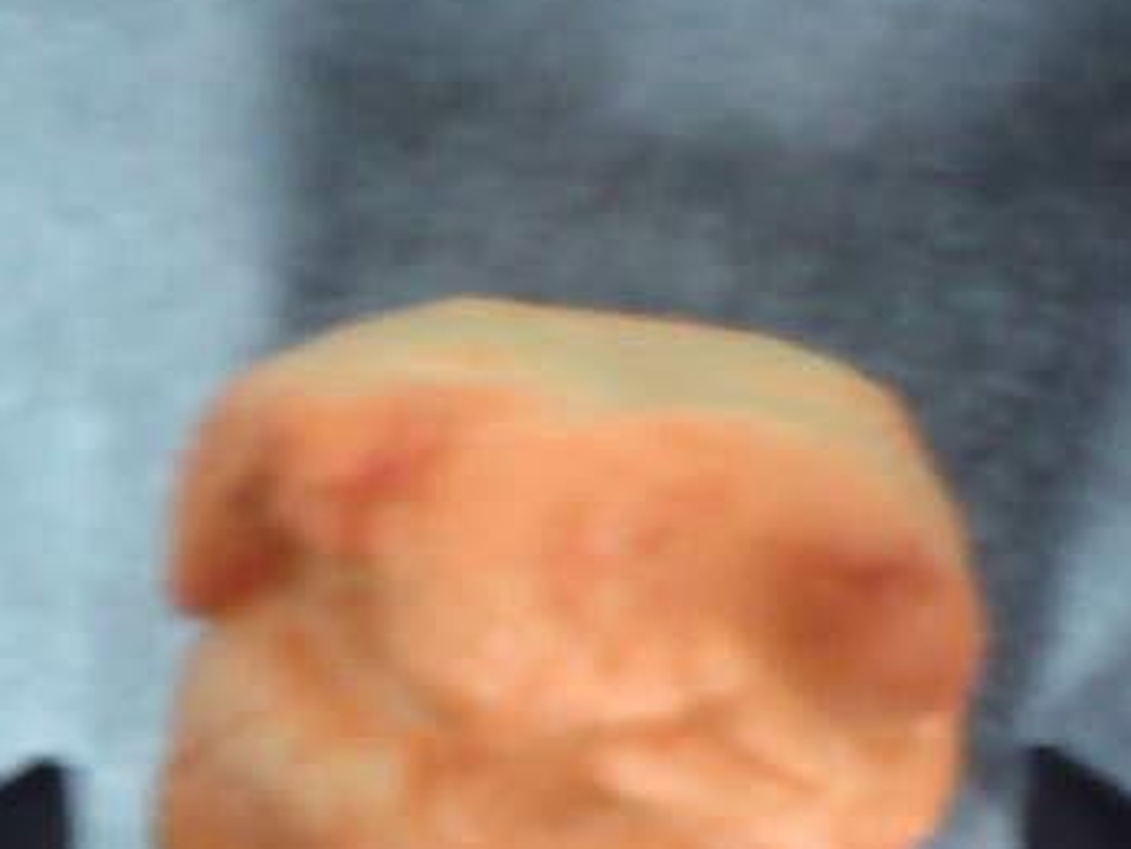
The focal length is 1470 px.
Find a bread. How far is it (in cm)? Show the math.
Location: (585, 663)
Opposite edges: (169, 765), (949, 780)
Size in the image = sqrt((949 - 169)**2 + (780 - 765)**2) = 780 px
Actual size ~ 5.1 cm
Distance = focal length * actual size / size in the image = 1470 * 5.1 / 780 = 9.6 cm
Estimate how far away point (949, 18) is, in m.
0.11
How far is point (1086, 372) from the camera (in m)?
0.12
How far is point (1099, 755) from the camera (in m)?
0.13
